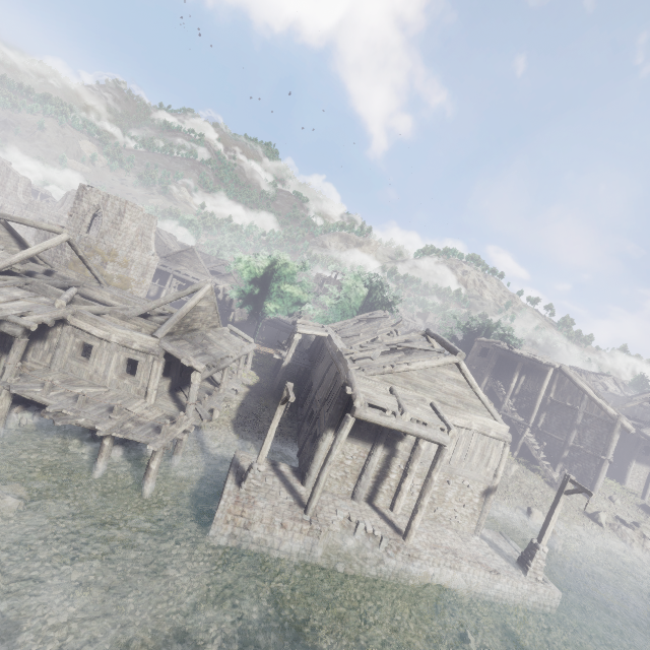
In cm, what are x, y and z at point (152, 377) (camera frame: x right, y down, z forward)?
(-823, 250, 1554)

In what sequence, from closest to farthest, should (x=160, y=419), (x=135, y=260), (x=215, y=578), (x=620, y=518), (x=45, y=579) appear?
(x=45, y=579) → (x=215, y=578) → (x=160, y=419) → (x=620, y=518) → (x=135, y=260)

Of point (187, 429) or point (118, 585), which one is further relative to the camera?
point (187, 429)

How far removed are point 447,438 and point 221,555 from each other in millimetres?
9995

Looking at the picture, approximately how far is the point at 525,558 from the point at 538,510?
7742 millimetres

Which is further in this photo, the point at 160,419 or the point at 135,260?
the point at 135,260

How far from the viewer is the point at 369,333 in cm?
2369

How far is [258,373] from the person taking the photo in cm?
2747

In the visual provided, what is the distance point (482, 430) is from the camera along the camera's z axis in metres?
16.6

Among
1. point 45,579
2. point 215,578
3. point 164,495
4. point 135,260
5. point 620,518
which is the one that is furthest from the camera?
point 135,260

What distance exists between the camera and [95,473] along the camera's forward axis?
1352cm

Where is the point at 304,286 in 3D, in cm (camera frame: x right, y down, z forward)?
(-235, -430, 3666)

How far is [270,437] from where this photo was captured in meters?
13.4

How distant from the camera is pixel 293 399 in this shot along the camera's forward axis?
1211 cm

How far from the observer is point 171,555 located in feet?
36.9

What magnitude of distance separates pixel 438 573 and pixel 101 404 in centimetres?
1628

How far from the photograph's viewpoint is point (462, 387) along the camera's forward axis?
53.5ft

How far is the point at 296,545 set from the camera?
1287 cm

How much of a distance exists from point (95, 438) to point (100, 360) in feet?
11.9

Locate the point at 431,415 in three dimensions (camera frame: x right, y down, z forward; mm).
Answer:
(4860, 4163, 14883)

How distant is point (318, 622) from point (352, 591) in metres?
2.05

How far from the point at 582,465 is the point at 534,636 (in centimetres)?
1812
